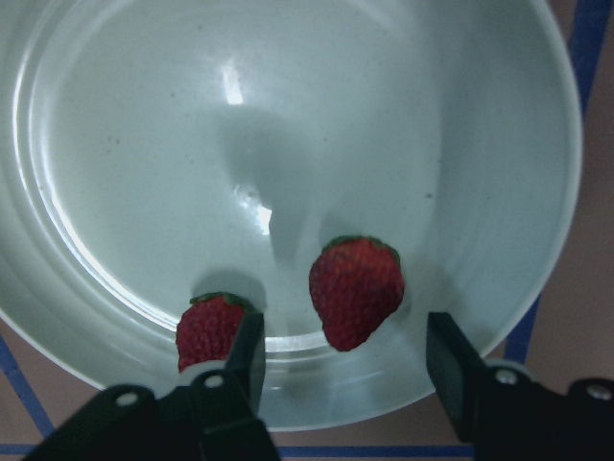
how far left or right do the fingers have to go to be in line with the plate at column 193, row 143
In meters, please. It comes to 0.051 m to the left.
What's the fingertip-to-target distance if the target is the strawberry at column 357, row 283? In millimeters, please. My estimate: 20 mm.
